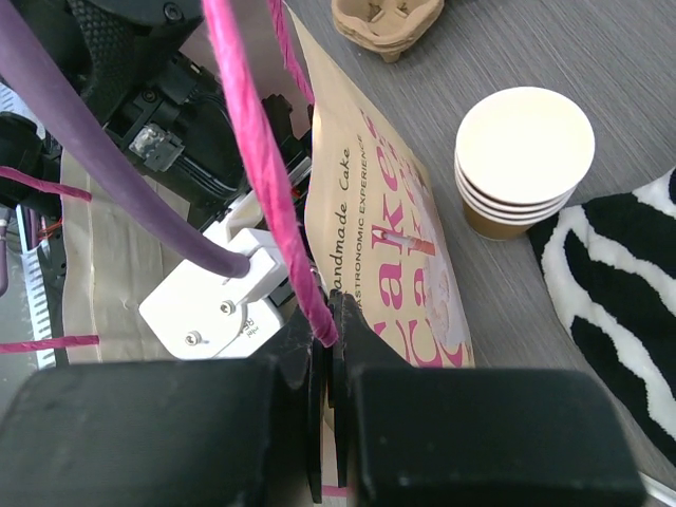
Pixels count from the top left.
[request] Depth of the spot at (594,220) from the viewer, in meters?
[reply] The spot at (594,220) sits about 0.349 m away.
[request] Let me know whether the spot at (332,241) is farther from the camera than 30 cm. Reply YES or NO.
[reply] NO
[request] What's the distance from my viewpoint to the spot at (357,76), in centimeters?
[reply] Approximately 47.4 cm.
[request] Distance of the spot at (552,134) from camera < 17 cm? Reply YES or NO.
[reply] NO
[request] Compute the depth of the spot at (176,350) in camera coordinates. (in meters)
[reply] Roughly 0.152 m from the viewpoint.
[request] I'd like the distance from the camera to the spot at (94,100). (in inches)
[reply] The camera is 6.0 in from the spot at (94,100).
